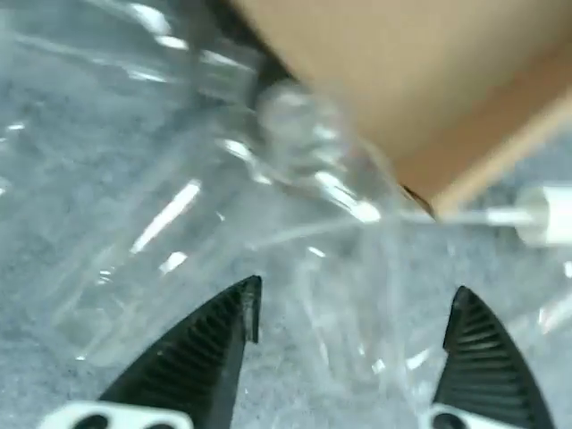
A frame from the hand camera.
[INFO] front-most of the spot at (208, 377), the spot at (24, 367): the spot at (208, 377)
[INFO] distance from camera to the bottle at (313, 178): 157 millimeters
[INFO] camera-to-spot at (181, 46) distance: 144 millimeters
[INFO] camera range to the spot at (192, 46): 144 millimeters
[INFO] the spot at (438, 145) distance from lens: 149 millimeters
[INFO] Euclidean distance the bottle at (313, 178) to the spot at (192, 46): 64 millimeters
